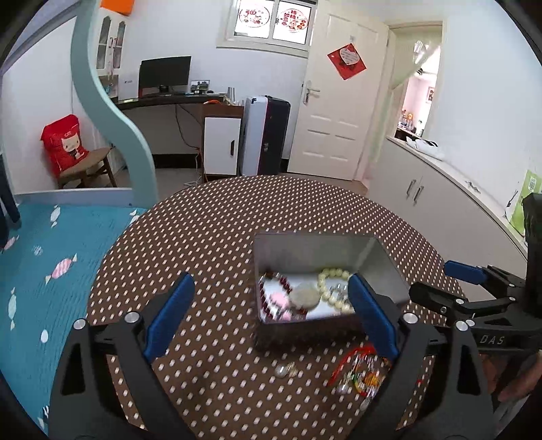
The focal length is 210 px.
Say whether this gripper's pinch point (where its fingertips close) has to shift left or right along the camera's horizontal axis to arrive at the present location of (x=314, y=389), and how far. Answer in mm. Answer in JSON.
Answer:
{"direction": "right", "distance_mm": 39}

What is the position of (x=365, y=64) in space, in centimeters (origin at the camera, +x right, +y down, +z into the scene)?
(98.9, -161.6, 156.4)

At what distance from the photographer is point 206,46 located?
4.614ft

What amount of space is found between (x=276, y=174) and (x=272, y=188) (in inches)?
59.12

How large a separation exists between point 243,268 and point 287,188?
228 millimetres

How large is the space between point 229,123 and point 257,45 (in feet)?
3.367

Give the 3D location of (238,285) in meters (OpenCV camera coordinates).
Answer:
(-0.037, 0.076, 0.227)

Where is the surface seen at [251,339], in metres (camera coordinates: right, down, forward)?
(-0.018, 0.117, 0.175)

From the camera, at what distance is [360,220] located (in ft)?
1.221

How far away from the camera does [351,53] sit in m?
1.496

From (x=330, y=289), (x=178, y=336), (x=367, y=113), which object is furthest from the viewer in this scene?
(x=367, y=113)

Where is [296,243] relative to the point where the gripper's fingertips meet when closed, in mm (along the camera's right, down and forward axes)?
(27, -8, 84)

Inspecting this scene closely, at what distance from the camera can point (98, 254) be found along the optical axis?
1.635ft

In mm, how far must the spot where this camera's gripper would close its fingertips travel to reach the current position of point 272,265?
102

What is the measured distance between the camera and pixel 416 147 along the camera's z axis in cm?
98.4

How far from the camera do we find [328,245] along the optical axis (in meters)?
0.223

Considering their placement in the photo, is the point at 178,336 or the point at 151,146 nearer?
the point at 178,336

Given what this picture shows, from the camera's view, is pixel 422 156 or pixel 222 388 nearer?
pixel 222 388

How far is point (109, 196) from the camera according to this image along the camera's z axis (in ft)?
2.134

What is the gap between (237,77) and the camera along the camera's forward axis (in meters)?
1.653

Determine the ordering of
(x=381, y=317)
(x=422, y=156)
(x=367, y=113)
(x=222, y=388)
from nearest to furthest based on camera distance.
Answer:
(x=381, y=317)
(x=222, y=388)
(x=422, y=156)
(x=367, y=113)

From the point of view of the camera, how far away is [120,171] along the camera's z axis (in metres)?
1.832

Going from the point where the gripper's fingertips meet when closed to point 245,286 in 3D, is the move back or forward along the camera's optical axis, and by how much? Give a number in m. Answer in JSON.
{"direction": "forward", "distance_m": 0.096}

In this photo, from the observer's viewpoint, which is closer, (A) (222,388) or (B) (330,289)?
(A) (222,388)

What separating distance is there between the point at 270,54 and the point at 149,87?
3.993 feet

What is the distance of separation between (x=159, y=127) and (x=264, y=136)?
1.176 meters

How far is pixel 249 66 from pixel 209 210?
193.7 cm
